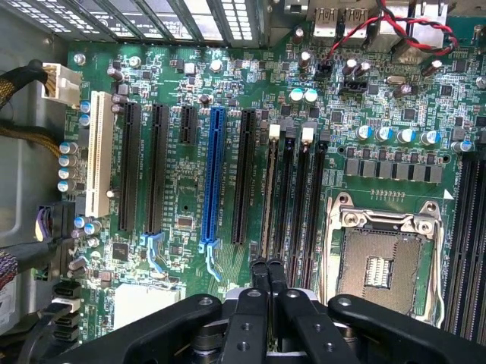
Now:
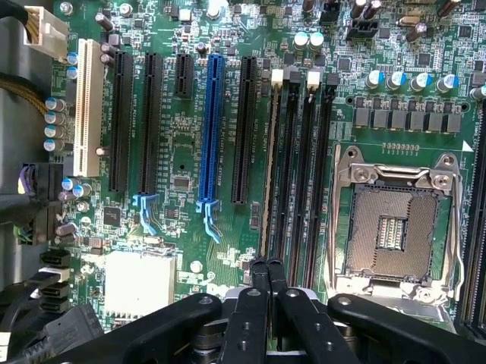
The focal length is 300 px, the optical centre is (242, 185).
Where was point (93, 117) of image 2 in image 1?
[104, 162]
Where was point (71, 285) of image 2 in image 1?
[82, 314]
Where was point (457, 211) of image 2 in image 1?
[438, 254]
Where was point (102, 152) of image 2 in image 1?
[112, 194]
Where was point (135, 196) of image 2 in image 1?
[143, 236]
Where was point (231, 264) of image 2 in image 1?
hidden
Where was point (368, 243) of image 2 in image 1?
[357, 281]
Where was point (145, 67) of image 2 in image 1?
[152, 116]
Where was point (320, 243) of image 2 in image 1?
[312, 281]
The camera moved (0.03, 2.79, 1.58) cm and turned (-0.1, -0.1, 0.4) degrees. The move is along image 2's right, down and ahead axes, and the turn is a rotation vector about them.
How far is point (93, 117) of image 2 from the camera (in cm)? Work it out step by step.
Same point in image 1: (104, 162)
Lens distortion: small
Corrected for the turn = (104, 162) rotated by (0.1, 0.1, -0.4) degrees = (104, 162)
Shift in y = 162 - 117 = 45 px
Pixels from centre = 162 - 185 = -23 px
Depth = (focal length * move down - pixels from centre * move ahead) / shift = (300 * 2.79 - (-23) * 1.58) / 45 = (837 - (-36.34)) / 45 = 873.34 / 45 = 19.4 cm
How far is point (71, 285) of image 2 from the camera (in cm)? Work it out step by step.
Same point in image 1: (82, 314)
Lens distortion: small
Corrected for the turn = (82, 314) rotated by (0.1, 0.1, -0.4) degrees = (84, 314)
Shift in y = 314 - 285 = 29 px
Pixels from centre = 314 - 185 = 129 px
Depth = (focal length * move down - pixels from centre * move ahead) / shift = (300 * 2.79 - 129 * 1.58) / 29 = (837 - 203.82) / 29 = 633.18 / 29 = 21.8 cm
